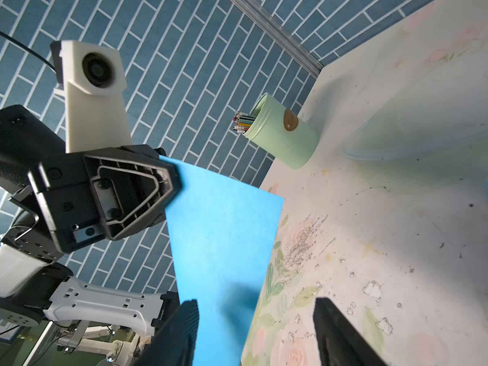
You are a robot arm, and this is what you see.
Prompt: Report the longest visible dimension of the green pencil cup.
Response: 18.3 cm

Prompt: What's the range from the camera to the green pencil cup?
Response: 46.0 cm

